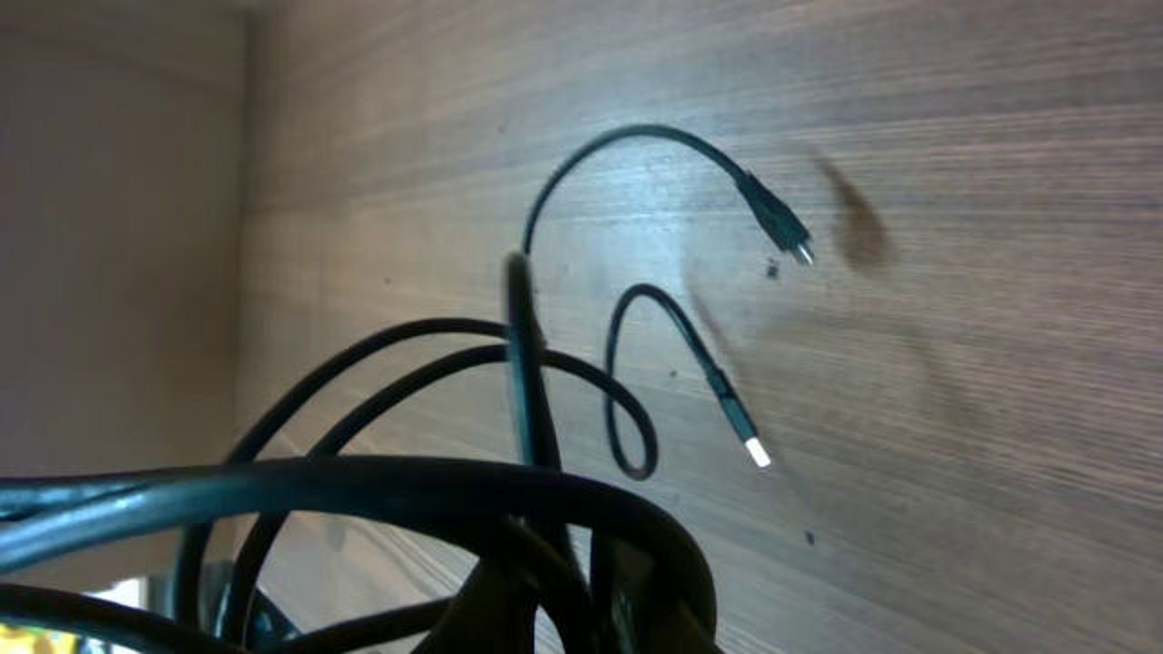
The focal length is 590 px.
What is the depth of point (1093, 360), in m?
0.232
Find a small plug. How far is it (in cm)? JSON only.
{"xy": [776, 218], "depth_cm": 31.5}
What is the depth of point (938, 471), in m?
0.268
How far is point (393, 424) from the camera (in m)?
0.569
